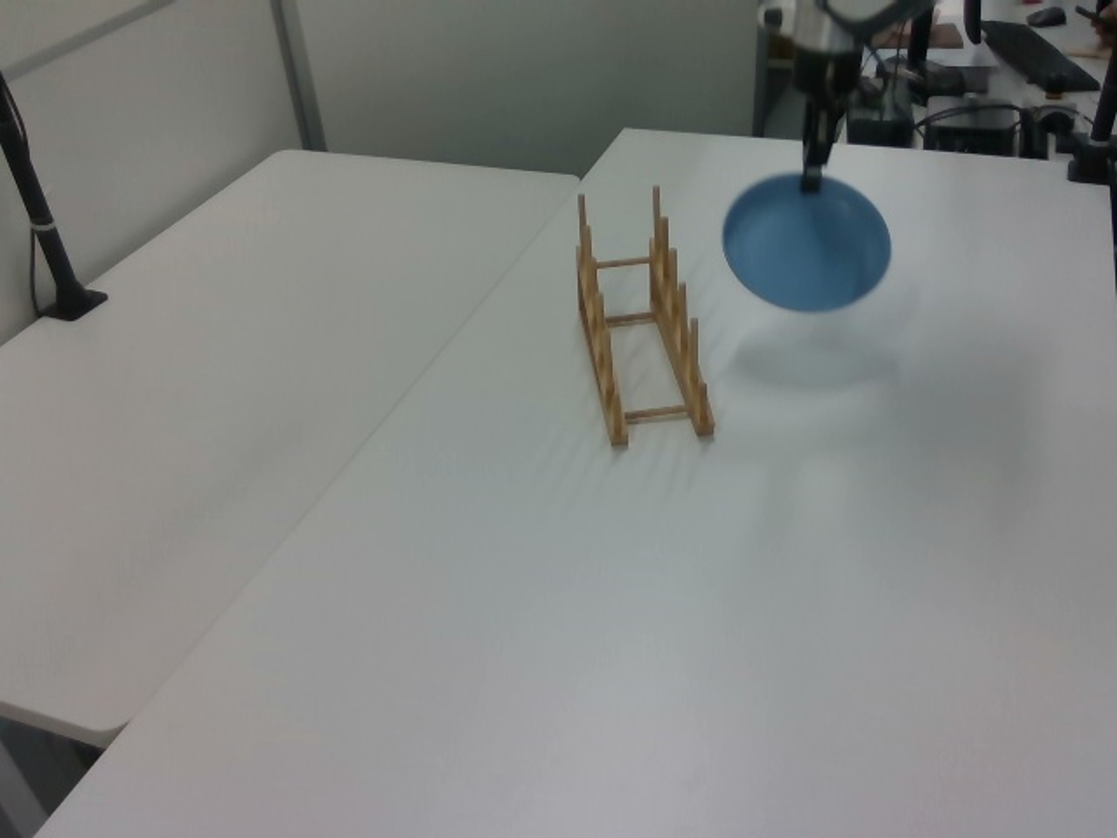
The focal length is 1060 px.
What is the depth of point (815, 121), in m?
1.21
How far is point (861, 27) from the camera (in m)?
1.03
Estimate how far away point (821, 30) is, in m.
1.15
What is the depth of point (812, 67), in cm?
118.0
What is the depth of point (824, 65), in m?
1.18
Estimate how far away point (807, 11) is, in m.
1.15
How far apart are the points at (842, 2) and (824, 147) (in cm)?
21.3
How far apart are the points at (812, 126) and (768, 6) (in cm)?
14.3
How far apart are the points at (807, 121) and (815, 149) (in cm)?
4.3
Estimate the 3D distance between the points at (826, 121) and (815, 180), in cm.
8.9
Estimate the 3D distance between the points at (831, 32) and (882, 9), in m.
0.14
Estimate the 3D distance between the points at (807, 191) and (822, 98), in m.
0.13
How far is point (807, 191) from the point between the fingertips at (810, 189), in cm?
1.0
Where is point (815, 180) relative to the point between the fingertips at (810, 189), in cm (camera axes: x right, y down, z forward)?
0.0, -0.5, -2.5
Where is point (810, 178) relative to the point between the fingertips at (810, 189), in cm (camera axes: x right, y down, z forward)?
-0.6, -0.7, -2.5
